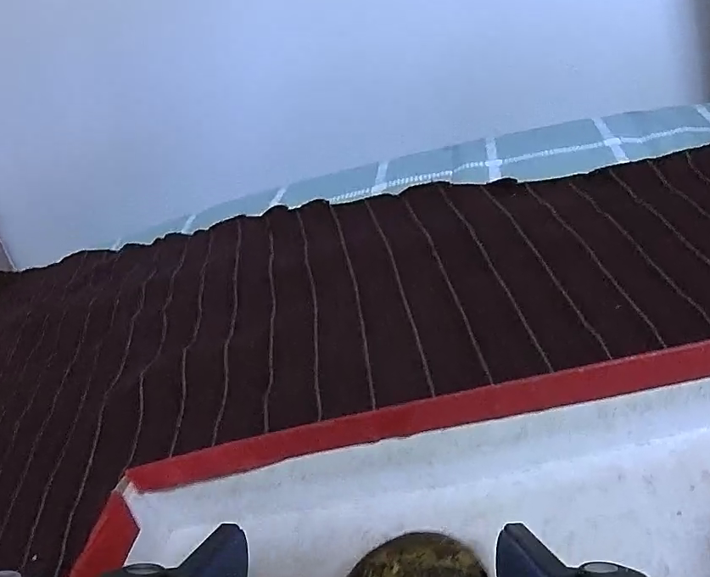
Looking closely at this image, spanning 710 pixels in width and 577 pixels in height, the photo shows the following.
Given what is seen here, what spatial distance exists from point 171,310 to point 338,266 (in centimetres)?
11.4

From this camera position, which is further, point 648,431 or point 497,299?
point 497,299

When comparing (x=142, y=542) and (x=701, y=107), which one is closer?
(x=142, y=542)

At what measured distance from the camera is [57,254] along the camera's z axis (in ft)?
3.313

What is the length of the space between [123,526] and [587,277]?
0.231 metres

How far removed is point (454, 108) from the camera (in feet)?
2.412

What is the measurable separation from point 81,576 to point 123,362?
0.650ft

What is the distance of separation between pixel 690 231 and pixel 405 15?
0.496 metres

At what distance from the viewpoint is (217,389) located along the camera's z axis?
0.996 ft

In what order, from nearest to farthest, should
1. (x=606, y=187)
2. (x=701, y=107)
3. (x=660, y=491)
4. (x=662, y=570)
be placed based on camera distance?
(x=662, y=570), (x=660, y=491), (x=606, y=187), (x=701, y=107)

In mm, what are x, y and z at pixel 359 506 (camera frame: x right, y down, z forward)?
(1, 74, 207)

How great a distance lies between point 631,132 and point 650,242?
0.177 m

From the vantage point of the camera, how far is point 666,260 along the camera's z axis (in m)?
0.282

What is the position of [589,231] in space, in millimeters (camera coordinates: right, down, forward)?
(125, -33, 325)

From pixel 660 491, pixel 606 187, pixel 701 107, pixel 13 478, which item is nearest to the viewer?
pixel 660 491

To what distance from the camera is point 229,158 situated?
0.842 metres

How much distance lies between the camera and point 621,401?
0.609 ft

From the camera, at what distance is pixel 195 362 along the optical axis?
1.089ft

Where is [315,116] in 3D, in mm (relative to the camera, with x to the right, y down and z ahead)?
(-49, -218, 782)

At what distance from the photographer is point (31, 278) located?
22.51 inches

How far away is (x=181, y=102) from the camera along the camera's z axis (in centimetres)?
81.1

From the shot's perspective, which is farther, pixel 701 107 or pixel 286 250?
pixel 701 107

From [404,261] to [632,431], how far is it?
187 mm
